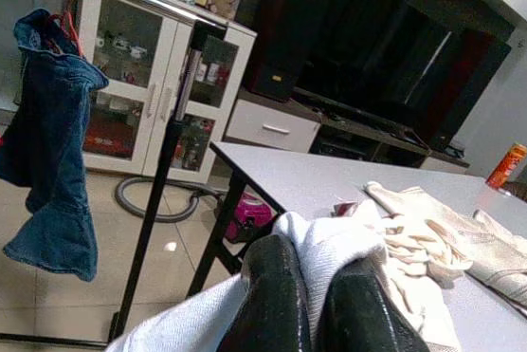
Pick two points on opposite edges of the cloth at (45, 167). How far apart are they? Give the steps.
True size ~ 40.0 cm
Opposite edges: (39, 267), (54, 22)
Size in the image = sqrt((54 - 39)**2 + (267 - 22)**2) = 245 px
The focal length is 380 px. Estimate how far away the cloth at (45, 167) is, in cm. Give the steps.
Distance from the camera = focal length * true size / size in the image = 380 * 40.0 / 245 = 62.0 cm
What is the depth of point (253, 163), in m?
0.75
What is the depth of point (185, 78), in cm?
65.8
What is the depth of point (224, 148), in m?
0.76
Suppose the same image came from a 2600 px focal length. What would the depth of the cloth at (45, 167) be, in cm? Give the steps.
Distance from the camera = focal length * true size / size in the image = 2600 * 40.0 / 245 = 424.5 cm
